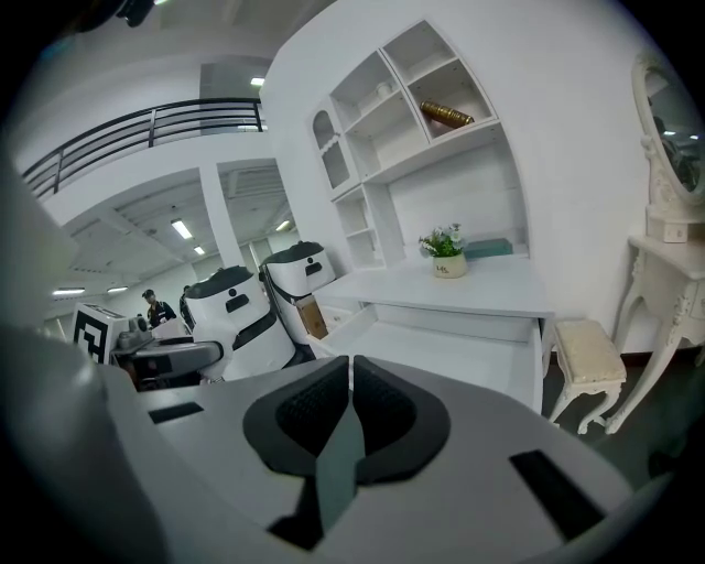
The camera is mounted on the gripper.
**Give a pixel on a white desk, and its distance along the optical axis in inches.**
<462, 290>, 17.4 in

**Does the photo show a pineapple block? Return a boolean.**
False

